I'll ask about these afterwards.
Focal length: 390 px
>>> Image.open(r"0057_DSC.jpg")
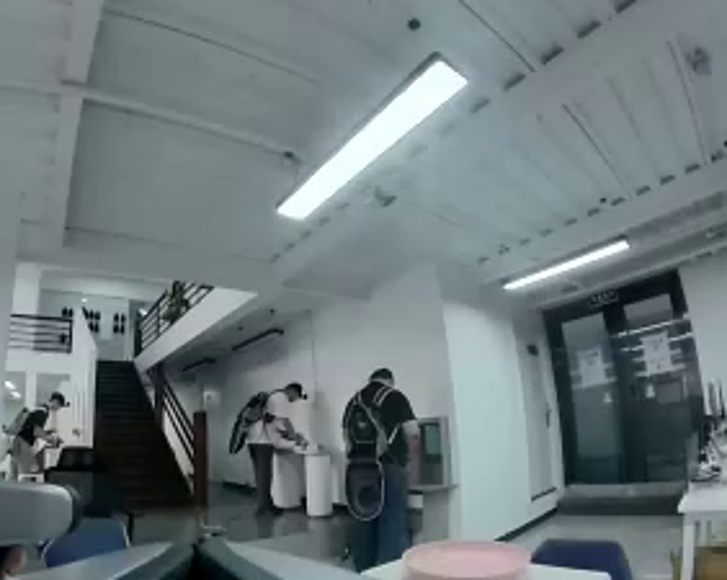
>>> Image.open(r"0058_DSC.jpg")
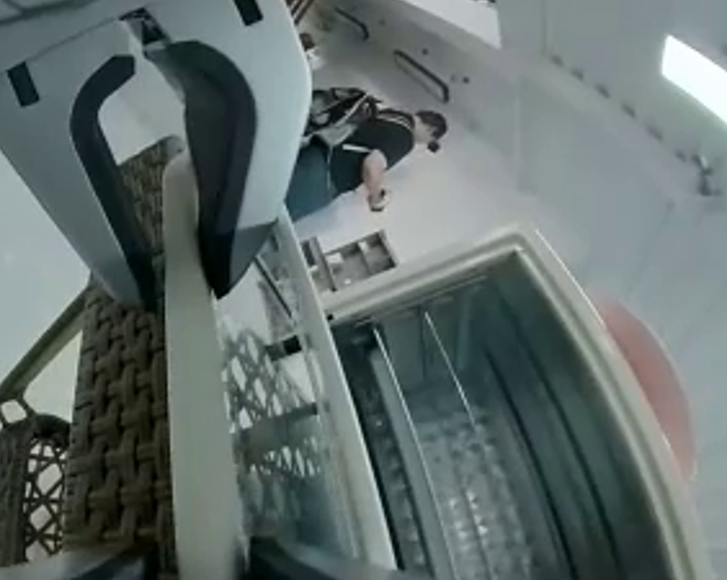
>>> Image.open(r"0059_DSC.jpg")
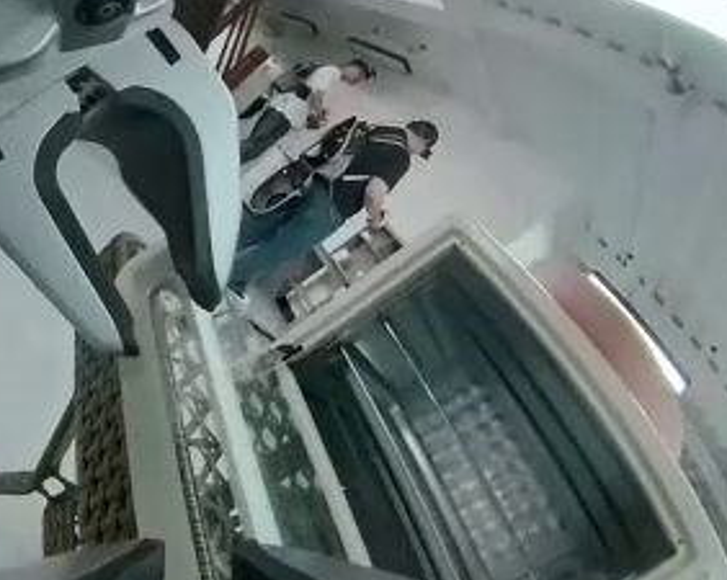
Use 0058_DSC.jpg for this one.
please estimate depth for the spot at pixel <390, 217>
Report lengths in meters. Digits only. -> 4.04
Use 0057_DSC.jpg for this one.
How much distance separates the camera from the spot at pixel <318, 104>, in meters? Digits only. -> 2.11
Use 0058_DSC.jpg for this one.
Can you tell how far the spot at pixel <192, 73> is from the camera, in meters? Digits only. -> 0.13
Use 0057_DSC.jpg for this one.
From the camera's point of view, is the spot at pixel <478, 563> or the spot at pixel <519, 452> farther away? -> spot at pixel <519, 452>
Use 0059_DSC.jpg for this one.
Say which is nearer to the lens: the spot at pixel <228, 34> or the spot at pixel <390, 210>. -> spot at pixel <390, 210>
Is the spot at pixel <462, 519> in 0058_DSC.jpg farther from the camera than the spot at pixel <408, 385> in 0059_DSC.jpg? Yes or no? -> no
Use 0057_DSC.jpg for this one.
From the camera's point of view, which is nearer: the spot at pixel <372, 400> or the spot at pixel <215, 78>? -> spot at pixel <215, 78>
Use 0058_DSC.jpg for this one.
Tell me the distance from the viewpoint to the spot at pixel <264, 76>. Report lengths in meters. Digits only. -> 0.12
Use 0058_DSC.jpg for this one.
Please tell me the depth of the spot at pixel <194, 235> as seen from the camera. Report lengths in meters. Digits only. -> 0.15
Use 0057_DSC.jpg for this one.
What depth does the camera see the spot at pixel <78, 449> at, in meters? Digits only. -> 2.09
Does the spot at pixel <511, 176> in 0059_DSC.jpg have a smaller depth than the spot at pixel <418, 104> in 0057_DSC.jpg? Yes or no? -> no
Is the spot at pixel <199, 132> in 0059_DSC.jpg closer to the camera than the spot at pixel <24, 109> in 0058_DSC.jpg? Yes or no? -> no
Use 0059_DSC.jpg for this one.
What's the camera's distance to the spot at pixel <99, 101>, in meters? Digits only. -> 0.11
